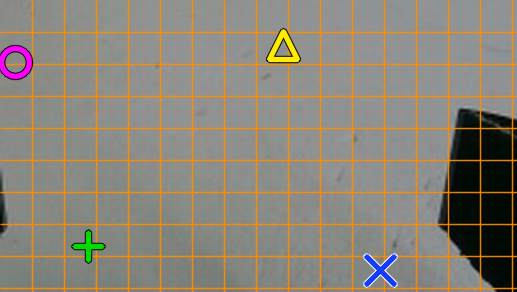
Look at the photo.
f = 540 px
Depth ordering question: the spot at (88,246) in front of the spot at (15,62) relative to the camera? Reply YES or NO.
YES
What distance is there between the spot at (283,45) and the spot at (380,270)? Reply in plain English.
The 3D distance between the spot at (283,45) and the spot at (380,270) comes to 10.3 cm.
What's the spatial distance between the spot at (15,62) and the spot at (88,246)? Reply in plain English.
As the crow flies, the spot at (15,62) to the spot at (88,246) is 9.4 cm.
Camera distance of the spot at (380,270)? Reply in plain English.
Looking through the camera, the spot at (380,270) is about 16.8 cm away.
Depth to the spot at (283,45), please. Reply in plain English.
The distance from the camera to the spot at (283,45) comes out to 22.9 cm.
